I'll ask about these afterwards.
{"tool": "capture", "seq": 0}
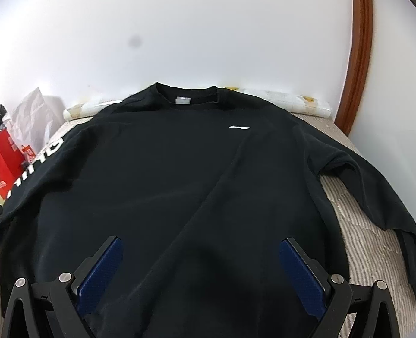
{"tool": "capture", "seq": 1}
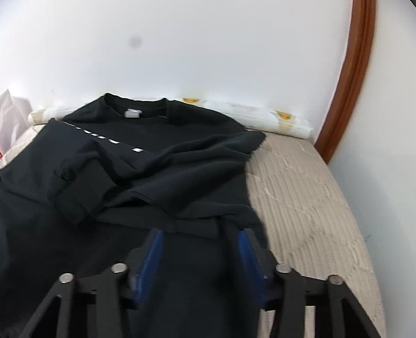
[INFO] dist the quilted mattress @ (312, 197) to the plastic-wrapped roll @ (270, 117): 25 centimeters
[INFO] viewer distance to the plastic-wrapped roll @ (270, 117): 47 centimeters
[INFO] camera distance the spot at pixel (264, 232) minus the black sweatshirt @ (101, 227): 4 centimeters
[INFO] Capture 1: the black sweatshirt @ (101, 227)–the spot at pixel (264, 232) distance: 22 centimeters
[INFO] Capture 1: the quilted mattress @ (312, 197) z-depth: 32 centimeters
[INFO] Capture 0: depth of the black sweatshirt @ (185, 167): 30 centimeters
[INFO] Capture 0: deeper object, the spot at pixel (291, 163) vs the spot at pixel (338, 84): the spot at pixel (338, 84)
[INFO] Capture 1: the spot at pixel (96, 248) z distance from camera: 17 centimeters
